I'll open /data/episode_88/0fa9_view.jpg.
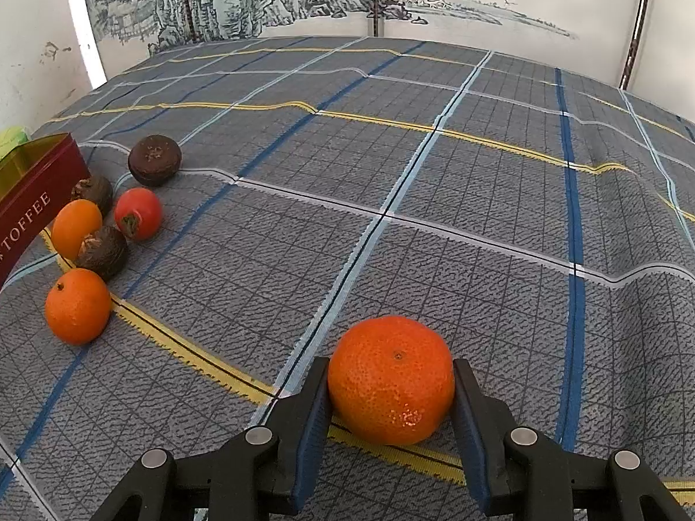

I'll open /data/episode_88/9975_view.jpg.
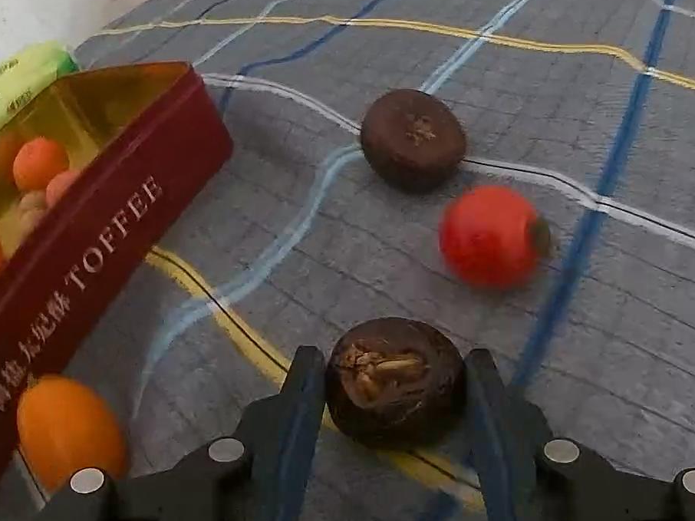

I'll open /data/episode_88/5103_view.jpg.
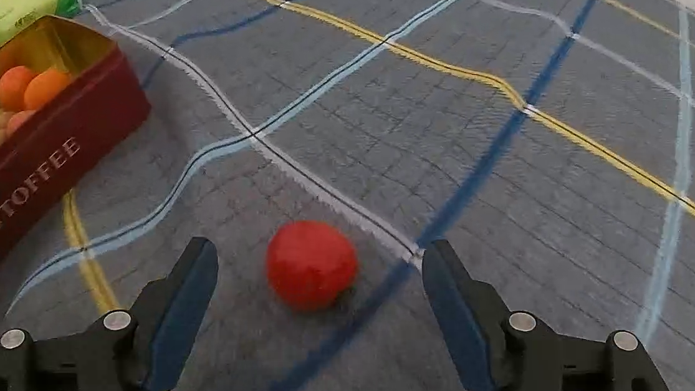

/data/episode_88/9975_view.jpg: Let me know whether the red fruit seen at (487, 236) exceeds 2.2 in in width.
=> no
